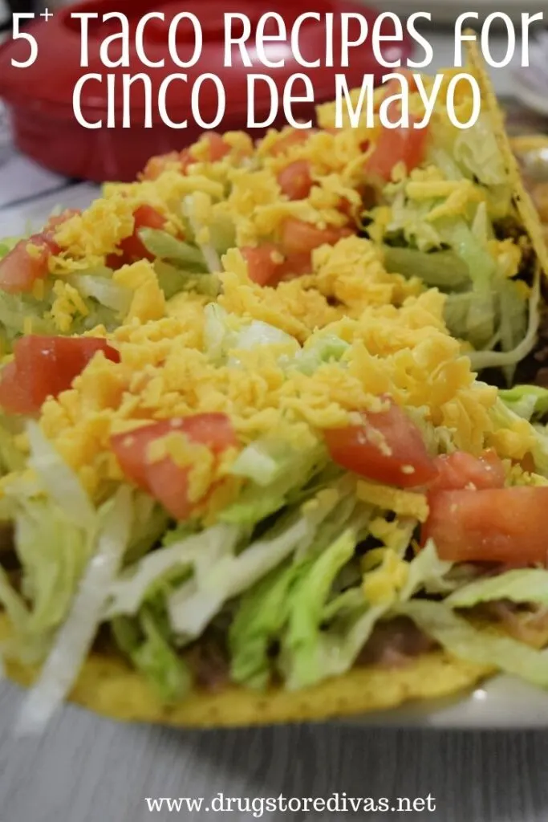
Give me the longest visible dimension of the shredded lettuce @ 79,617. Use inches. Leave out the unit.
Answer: 1.7
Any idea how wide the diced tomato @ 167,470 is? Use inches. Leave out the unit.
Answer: 0.8
